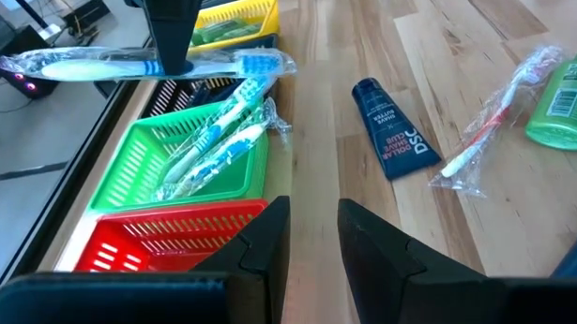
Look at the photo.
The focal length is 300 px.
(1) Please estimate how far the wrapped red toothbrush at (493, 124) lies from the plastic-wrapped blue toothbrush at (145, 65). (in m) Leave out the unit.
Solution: 0.265
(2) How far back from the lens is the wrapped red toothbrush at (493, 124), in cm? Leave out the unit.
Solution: 24.6
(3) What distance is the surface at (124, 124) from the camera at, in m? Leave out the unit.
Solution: 0.437
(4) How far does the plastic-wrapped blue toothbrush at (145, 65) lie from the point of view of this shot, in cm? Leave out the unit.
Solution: 19.6
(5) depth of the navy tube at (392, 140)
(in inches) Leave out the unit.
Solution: 10.3
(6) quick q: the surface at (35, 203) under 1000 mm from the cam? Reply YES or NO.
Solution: NO
